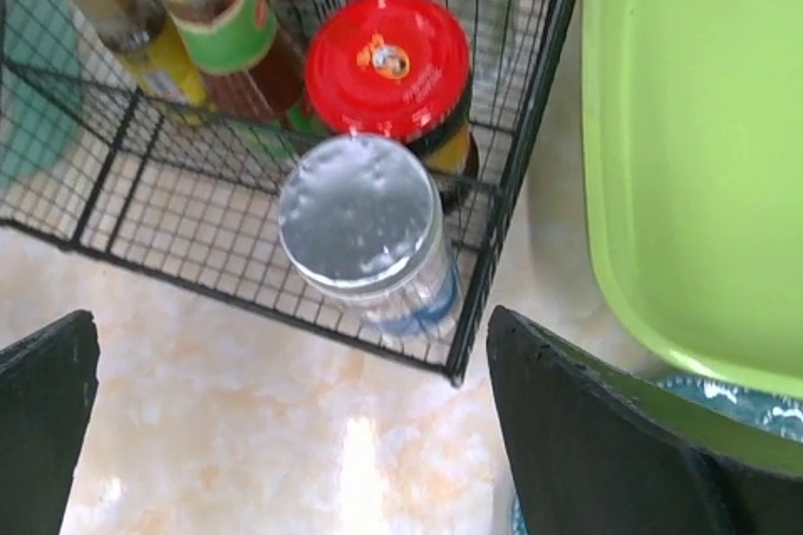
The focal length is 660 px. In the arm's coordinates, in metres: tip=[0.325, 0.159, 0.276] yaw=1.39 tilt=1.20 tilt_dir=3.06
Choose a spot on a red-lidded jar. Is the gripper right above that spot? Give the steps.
Red-lidded jar: at (388, 69)
Spot straight below the gripper: (405, 402)
Gap right in the picture ≈ 0.014 m, ignoring height (the point only appears left of the landing spot because of the viewpoint)
Gap up in the picture ≈ 0.115 m
Picture right, in the arm's axes = (cos(yaw), sin(yaw)) = (cos(1.39), sin(1.39)) = (0.180, 0.984)
Picture up, in the arm's axes = (-sin(yaw), cos(yaw)) = (-0.984, 0.180)
Move = gap right × picture right + gap up × picture up = 0.014 × (0.180, 0.984) + 0.115 × (-0.984, 0.180) = (-0.111, 0.034) m
Goal = tip + move = (0.325, 0.159) + (-0.111, 0.034) = (0.214, 0.193) m
Length of the move = √((-0.111)² + 0.034²) = 0.116 m
Lined up (within 0.02 m)? 0.116 ≥ 0.02, so no
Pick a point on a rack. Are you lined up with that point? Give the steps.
Rack: at (119, 185)
Spot straight below the gripper: (405, 402)
Gap right in the picture ≈ -0.197 m
Gap up in the picture ≈ 0.152 m
Picture right, in the arm's axes = (cos(yaw), sin(yaw)) = (cos(1.39), sin(1.39)) = (0.180, 0.984)
Picture up, in the arm's axes = (-sin(yaw), cos(yaw)) = (-0.984, 0.180)
Move = gap right × picture right + gap up × picture up = -0.197 × (0.180, 0.984) + 0.152 × (-0.984, 0.180) = (-0.185, -0.166) m
Goal = tip + move = (0.325, 0.159) + (-0.185, -0.166) = (0.140, -0.007) m
Length of the move = √((-0.185)² + (-0.166)²) = 0.249 m
Lined up (within 0.02 m)? 0.249 ≥ 0.02, so no
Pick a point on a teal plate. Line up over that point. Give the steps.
Teal plate: at (783, 416)
Spot straight below the gripper: (405, 402)
Gap right in the picture ≈ 0.192 m
Gap up in the picture ≈ -0.011 m
Picture right, in the arm's axes = (cos(yaw), sin(yaw)) = (cos(1.39), sin(1.39)) = (0.180, 0.984)
Picture up, in the arm's axes = (-sin(yaw), cos(yaw)) = (-0.984, 0.180)
Move = gap right × picture right + gap up × picture up = 0.192 × (0.180, 0.984) + (-0.011) × (-0.984, 0.180) = (0.045, 0.187) m
Goal = tip + move = (0.325, 0.159) + (0.045, 0.187) = (0.370, 0.346) m
Length of the move = √(0.045² + 0.187²) = 0.192 m
Lined up before moving (within 0.02 m)? 0.192 ≥ 0.02, so no
